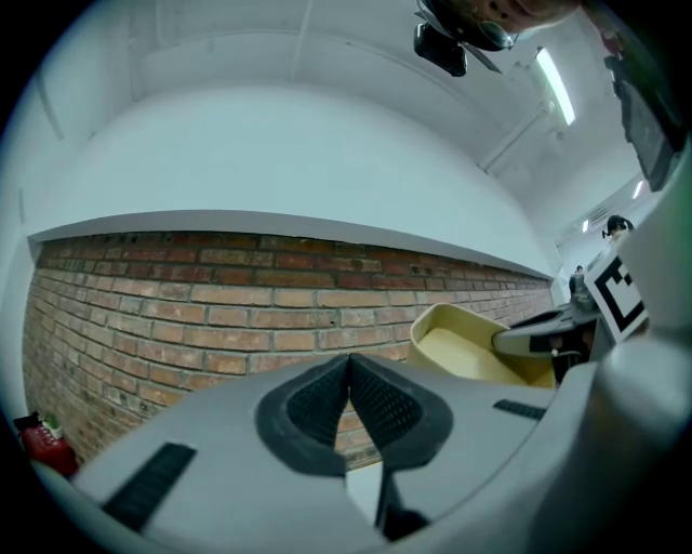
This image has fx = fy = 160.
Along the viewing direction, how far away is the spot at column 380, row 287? roughly 52.5 cm
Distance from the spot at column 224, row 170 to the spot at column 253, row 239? roughly 21.9 cm
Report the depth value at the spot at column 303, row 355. roughly 38.4 cm
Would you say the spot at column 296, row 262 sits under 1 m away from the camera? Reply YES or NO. YES
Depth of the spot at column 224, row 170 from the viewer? roughly 34.3 cm
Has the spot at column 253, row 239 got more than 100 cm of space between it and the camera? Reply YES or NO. NO
